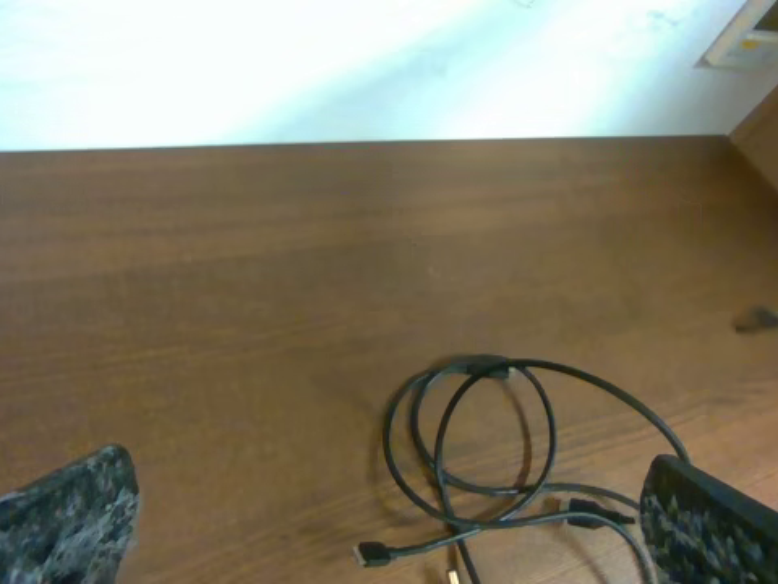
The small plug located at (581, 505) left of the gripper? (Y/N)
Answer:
N
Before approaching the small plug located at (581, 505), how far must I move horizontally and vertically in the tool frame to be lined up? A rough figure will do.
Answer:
right 6 inches, then down 11 inches
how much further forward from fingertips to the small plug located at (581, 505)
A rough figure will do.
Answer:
10 inches
